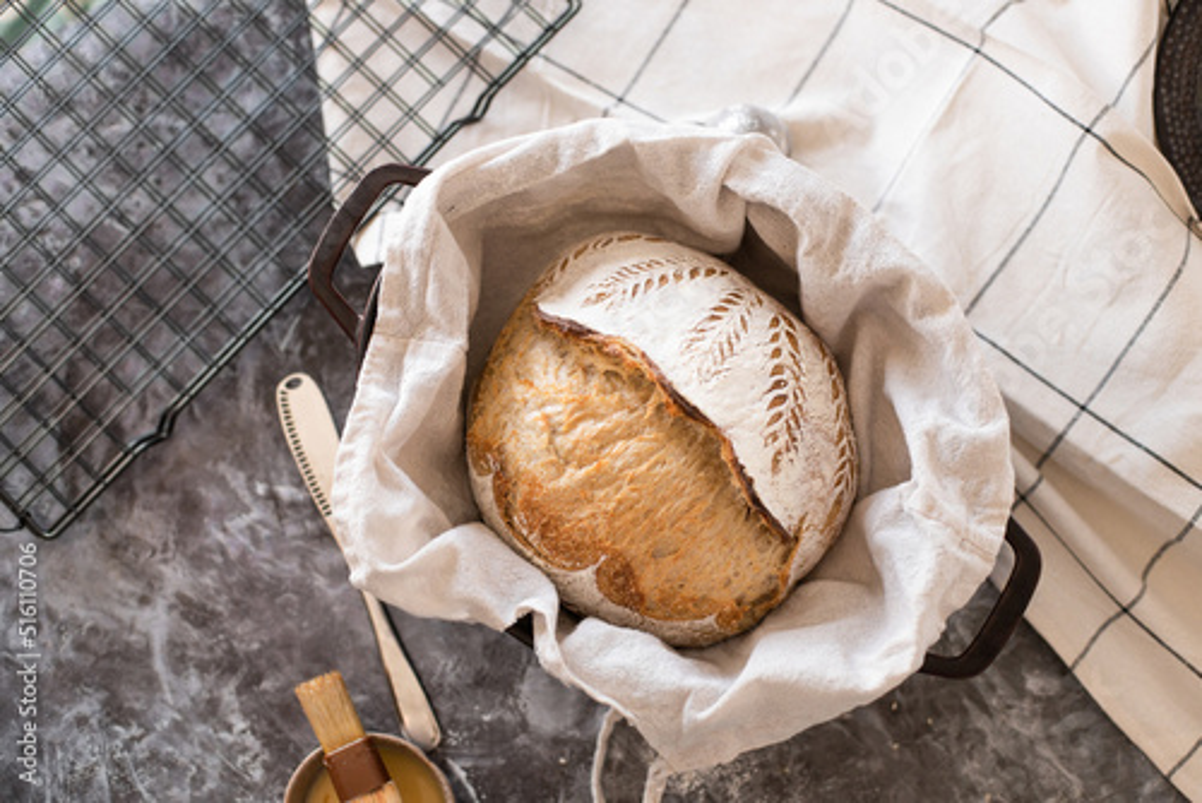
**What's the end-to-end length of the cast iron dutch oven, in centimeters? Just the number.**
36.0

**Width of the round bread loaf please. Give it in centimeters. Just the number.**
18.3

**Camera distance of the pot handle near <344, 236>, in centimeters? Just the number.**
68.8

